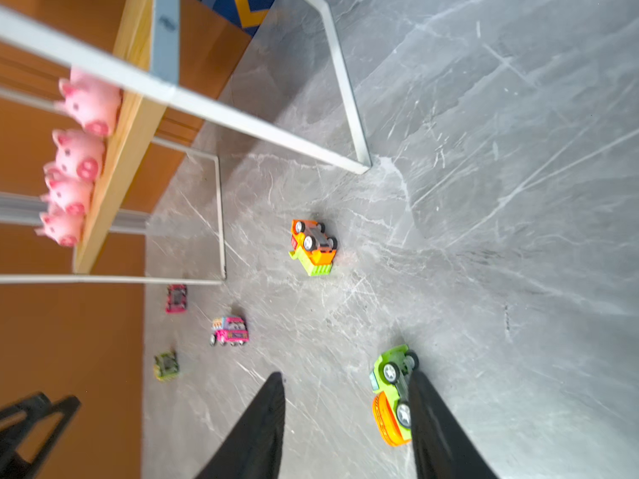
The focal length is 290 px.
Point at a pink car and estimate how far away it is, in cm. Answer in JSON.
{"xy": [230, 331], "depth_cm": 33.8}
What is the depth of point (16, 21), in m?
0.103
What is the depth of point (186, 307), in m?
0.503
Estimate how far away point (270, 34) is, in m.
0.408
